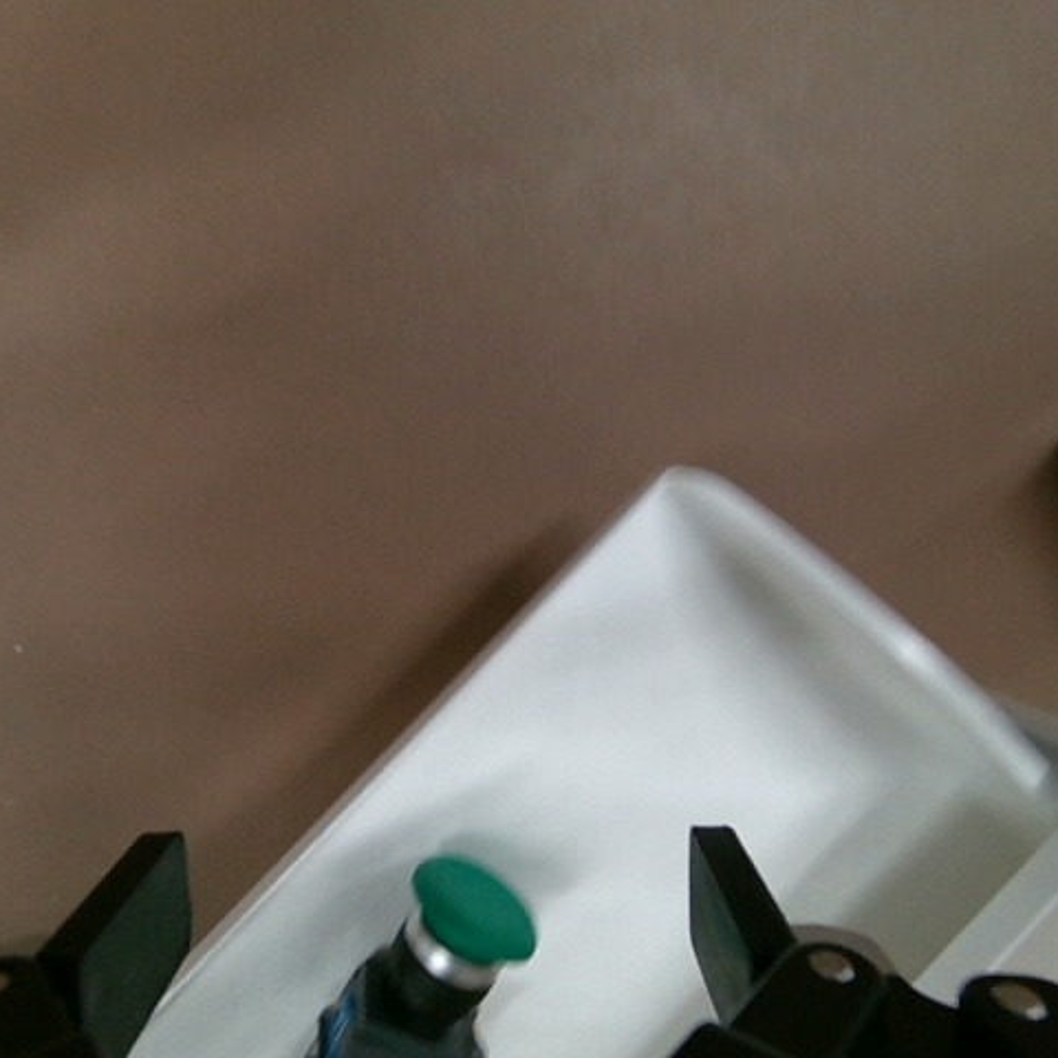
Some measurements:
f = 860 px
**Question:** At what distance from the camera does the button appear?
[A] 219 millimeters
[B] 105 millimeters
[C] 51 millimeters
**Answer:** [A] 219 millimeters

**Question:** What would the button measure tip to tip?
[A] 72 millimeters
[B] 38 millimeters
[C] 20 millimeters
**Answer:** [B] 38 millimeters

**Question:** Tell me how far it is between the button at column 461, row 940 and the open white drawer at column 752, row 662.
[A] 116 millimeters
[B] 28 millimeters
[C] 14 millimeters
[D] 57 millimeters
**Answer:** [A] 116 millimeters

